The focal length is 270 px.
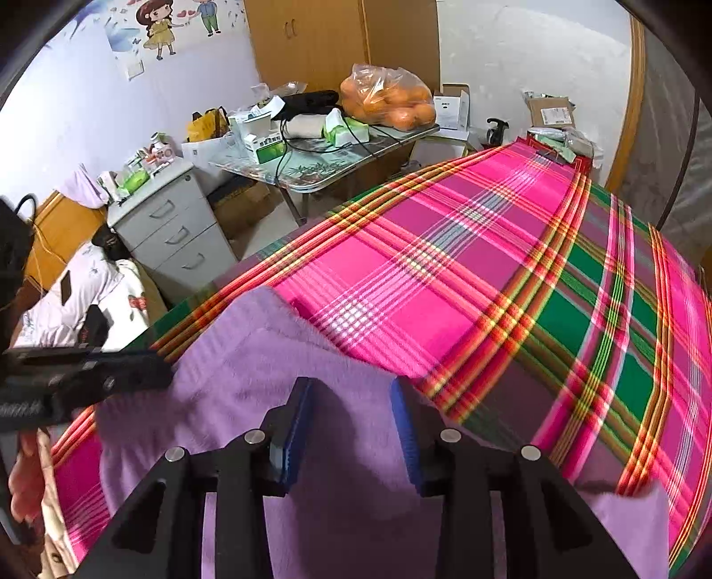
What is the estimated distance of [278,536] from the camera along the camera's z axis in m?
0.078

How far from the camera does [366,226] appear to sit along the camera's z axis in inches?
8.31

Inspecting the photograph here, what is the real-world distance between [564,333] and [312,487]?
167 mm

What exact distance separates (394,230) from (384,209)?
0.030 meters

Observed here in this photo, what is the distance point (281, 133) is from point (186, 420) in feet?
2.525

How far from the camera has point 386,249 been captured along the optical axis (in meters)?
0.193

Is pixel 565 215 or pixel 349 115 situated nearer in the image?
pixel 565 215

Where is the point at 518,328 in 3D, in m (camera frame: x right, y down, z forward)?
(0.101, 0.010, 0.144)

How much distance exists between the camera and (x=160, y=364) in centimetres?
12.1

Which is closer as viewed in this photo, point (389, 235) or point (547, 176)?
point (389, 235)

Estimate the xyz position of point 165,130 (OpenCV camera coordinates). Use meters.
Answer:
(-0.956, -0.927, 0.909)

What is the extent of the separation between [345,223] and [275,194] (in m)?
1.468

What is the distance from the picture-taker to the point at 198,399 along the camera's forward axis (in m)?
0.119

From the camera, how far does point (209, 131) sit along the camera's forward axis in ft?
3.055

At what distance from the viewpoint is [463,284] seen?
0.167 metres

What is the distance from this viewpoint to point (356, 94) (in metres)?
0.639

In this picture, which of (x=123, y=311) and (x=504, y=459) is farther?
(x=123, y=311)

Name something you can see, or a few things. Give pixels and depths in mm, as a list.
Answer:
- grey drawer cabinet [177,232]: 923 mm
- purple cloth [249,356]: 124 mm
